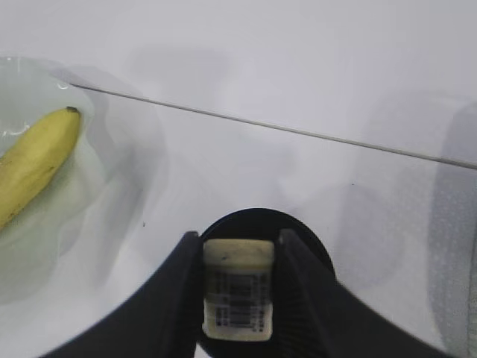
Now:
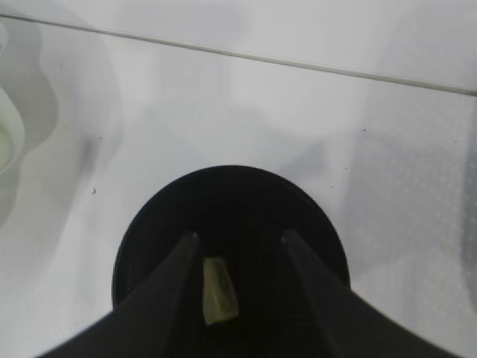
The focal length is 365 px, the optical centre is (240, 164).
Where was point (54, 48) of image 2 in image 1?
[117, 113]
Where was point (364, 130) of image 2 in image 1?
[353, 184]
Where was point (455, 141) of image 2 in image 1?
[423, 196]
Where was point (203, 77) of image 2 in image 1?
[230, 139]
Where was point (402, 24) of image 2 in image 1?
[383, 105]
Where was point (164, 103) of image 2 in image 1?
[200, 158]
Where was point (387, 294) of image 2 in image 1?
hidden
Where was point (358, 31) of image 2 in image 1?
[349, 109]
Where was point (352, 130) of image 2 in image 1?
[344, 184]
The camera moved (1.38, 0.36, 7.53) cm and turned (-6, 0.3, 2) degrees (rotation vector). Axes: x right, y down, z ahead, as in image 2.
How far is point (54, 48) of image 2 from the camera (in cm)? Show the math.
Same point in image 1: (117, 113)
Lens distortion: small
Corrected for the turn = (117, 113) rotated by (6, -0.3, -2) degrees = (110, 78)
Disparity in x = 110 - 54 = 56 px
Pixels from centre = 110 - 240 = -130 px
Depth = (focal length * move right - pixels from centre * move ahead) / disparity = (365 * 1.38 - (-130) * 7.53) / 56 = (503.7 - (-978.9)) / 56 = 1482.6 / 56 = 26.5 cm
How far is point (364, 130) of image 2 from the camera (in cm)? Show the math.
Same point in image 1: (353, 184)
Lens distortion: small
Corrected for the turn = (353, 184) rotated by (6, -0.3, -2) degrees = (351, 142)
Disparity in x = 351 - 364 = -13 px
Pixels from centre = 351 - 240 = 111 px
Depth = (focal length * move right - pixels from centre * move ahead) / disparity = (365 * 1.38 - 111 * 7.53) / (-13) = (503.7 - 835.83) / (-13) = -332.13 / (-13) = 25.5 cm
